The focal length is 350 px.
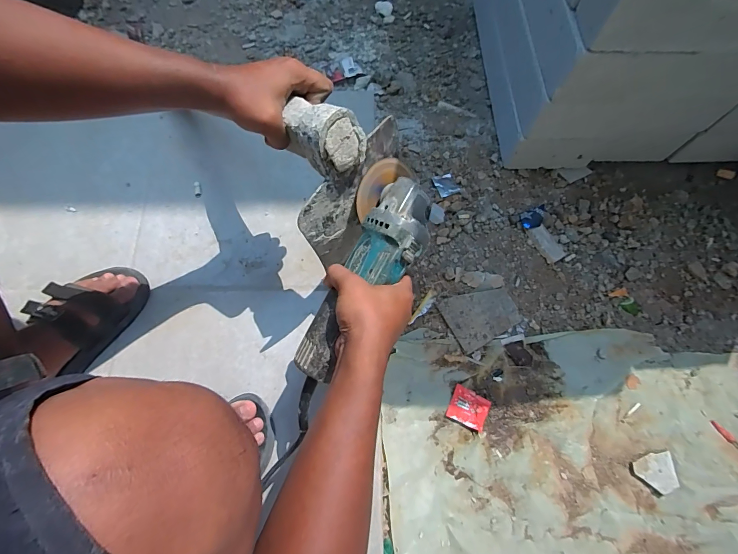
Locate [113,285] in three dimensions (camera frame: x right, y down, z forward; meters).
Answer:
(-0.386, 0.012, 0.534)

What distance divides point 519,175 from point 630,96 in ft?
0.800

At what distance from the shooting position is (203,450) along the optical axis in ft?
0.540

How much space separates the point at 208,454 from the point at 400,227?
0.268m

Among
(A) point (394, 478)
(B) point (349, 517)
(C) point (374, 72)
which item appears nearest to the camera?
(B) point (349, 517)

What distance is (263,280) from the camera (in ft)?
1.866

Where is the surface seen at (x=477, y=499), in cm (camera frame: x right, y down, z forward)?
(19.0, 39.0, 62.0)

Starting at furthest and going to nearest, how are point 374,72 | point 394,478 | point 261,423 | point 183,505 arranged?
point 374,72, point 394,478, point 261,423, point 183,505

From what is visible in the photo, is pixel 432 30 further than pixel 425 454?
Yes

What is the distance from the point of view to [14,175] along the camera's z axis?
0.619 meters

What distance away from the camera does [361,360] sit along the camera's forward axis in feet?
1.044

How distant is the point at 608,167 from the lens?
85.1 cm

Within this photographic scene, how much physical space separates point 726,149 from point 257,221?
103.6cm

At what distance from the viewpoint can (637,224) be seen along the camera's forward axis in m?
0.815

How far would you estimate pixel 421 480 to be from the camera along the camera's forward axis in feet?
2.027

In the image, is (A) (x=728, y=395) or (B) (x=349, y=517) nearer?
(B) (x=349, y=517)

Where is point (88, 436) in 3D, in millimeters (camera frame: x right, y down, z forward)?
(-109, 62, 138)

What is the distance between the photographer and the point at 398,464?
2.017ft

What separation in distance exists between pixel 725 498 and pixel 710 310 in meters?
0.359

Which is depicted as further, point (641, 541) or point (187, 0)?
point (187, 0)

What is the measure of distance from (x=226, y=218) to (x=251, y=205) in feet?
0.153

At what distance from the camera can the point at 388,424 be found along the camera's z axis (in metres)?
0.640

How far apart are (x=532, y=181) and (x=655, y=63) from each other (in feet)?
0.963
